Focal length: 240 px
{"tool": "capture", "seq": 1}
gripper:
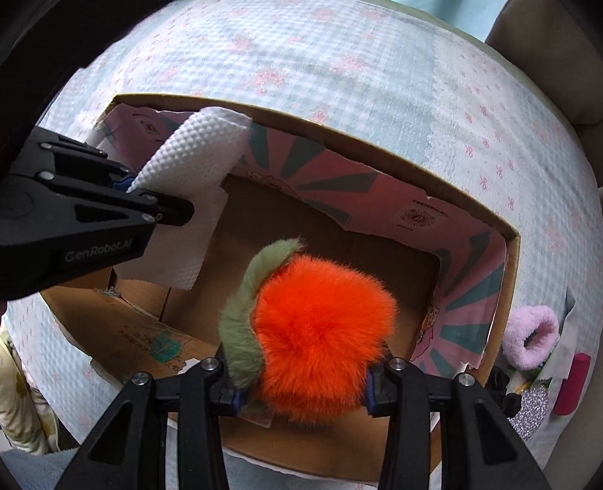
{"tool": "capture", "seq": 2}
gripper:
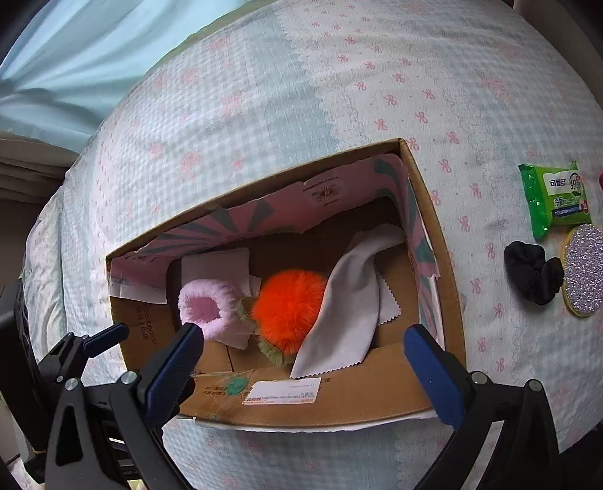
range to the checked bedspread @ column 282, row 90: 0.264m.
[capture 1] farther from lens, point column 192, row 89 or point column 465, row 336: Point column 192, row 89.
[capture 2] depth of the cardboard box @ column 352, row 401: 0.136m.
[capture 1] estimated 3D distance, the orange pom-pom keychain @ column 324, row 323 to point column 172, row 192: 0.110m.
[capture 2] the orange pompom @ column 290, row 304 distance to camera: 0.182m.
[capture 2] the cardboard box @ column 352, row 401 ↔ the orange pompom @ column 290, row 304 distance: 0.088m.
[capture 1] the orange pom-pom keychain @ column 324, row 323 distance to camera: 0.077m.
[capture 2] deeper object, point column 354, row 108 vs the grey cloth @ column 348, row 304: Point column 354, row 108.
